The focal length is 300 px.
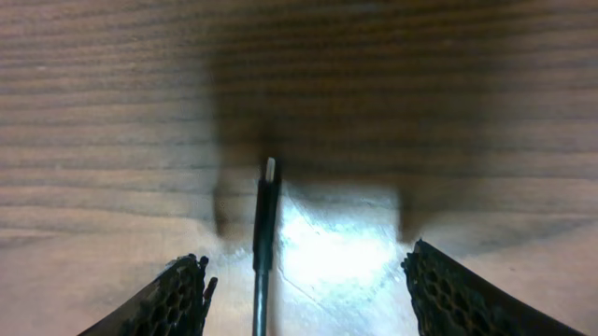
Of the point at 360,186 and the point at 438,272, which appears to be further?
the point at 360,186

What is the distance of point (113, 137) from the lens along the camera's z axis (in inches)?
3.99

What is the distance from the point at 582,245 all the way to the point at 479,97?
6.1cm

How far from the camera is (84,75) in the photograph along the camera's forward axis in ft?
0.311

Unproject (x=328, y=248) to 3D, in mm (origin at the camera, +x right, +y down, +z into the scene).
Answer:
(11, 29, 107)

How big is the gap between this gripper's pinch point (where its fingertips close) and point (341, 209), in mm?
26

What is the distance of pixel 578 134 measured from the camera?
0.085 meters

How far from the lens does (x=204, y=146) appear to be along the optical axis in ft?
0.325

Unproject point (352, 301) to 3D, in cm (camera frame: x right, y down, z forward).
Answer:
(2.1, 5.1, 11.5)

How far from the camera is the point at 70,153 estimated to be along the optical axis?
0.105m

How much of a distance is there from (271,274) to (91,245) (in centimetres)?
7.3

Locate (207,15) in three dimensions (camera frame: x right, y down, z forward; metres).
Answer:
(-0.025, -0.043, 0.085)

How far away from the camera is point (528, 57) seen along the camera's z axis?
8.0 centimetres

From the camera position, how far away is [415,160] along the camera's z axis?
3.66 inches

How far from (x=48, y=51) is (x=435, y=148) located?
12.3 cm

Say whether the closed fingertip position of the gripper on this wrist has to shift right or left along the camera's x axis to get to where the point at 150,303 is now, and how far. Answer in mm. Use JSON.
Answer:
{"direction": "left", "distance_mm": 32}

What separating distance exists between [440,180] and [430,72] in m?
0.033

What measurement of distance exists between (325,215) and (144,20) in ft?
0.267

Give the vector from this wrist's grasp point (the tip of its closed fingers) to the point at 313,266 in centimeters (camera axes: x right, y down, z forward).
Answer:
(0.7, 0.2, 1.6)

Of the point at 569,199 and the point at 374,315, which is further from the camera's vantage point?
the point at 374,315

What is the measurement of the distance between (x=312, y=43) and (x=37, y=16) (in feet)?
0.272

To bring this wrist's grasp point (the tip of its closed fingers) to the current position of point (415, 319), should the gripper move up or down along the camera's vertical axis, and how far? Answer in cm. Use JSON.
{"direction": "down", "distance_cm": 2.4}

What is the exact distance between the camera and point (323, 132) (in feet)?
0.306

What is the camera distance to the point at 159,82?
9.3cm

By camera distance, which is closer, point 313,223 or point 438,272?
point 438,272
